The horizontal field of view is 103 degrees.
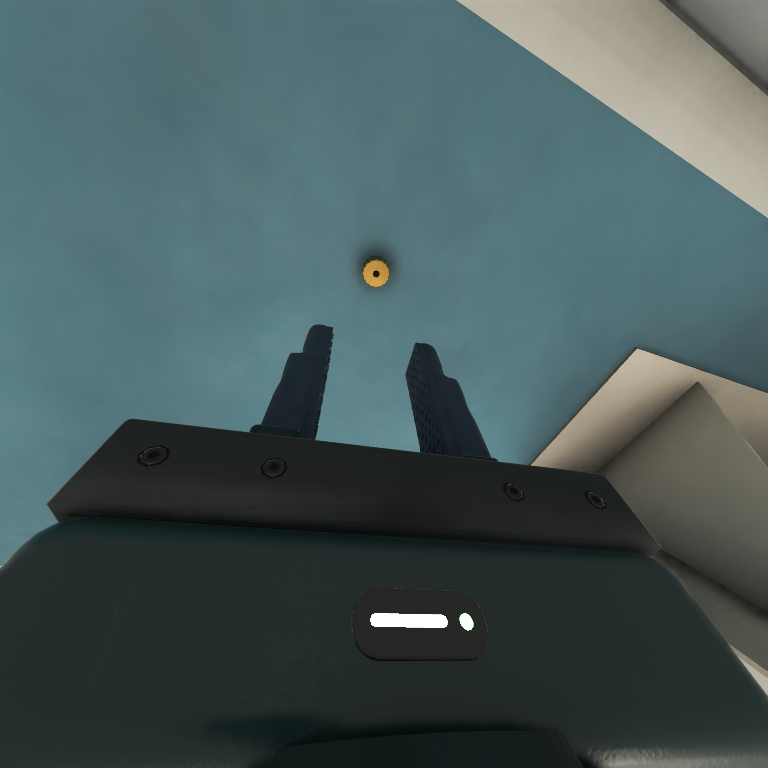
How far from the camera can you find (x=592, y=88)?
157mm

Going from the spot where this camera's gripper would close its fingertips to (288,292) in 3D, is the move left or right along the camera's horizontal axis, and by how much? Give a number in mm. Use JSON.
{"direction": "left", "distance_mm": 59}

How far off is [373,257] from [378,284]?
17 mm

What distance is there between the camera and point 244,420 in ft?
0.894

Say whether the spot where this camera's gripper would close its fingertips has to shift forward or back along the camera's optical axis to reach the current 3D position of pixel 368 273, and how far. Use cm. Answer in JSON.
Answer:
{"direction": "forward", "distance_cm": 4.1}

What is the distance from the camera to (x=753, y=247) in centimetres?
20.9

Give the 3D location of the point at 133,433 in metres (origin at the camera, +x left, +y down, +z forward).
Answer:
(0.047, 0.009, 0.057)

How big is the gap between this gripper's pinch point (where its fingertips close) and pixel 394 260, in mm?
83

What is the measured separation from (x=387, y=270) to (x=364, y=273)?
1.5 centimetres

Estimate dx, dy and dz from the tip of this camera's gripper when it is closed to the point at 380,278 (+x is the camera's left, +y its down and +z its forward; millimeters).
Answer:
(-4, -52, 43)

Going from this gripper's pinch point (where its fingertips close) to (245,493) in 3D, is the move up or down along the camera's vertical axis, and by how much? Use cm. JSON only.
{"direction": "down", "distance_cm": 3.5}

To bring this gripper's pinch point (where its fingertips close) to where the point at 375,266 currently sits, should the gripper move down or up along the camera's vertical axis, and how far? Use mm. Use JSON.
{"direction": "up", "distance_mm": 58}

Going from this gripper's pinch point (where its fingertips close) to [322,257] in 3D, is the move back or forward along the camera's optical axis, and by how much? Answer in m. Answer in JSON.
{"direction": "forward", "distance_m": 0.045}

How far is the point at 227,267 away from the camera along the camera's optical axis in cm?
19.7

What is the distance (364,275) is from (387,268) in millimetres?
15

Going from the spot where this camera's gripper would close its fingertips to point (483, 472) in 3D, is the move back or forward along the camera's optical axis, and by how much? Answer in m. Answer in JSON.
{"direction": "back", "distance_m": 0.083}

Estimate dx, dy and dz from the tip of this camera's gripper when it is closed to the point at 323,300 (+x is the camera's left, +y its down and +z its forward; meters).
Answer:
(0.036, -0.043, 0.061)

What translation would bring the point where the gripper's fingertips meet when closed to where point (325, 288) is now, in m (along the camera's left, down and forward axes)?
(0.034, -0.050, 0.057)

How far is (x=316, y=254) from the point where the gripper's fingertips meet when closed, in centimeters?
8.9

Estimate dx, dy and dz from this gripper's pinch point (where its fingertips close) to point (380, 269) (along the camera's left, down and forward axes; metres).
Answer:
(-0.004, -0.056, 0.040)
